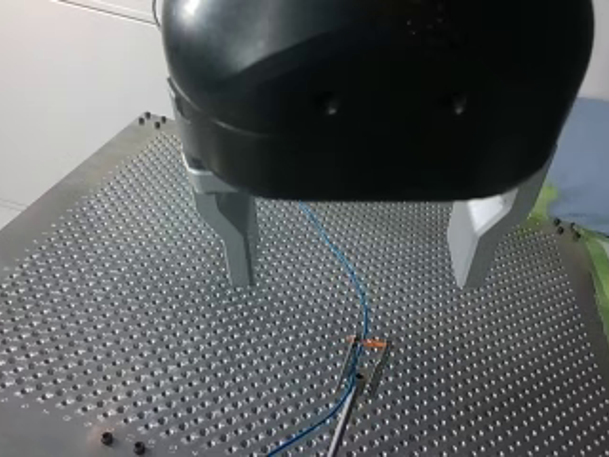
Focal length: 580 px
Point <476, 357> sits 27.4 inches from the camera.
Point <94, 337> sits 24.0 inches from the camera.
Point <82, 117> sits 64.9 inches from the camera.
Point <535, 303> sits 32.1 inches from the camera.
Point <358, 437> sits 22.2 inches from the camera.
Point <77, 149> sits 67.3 inches from the camera.
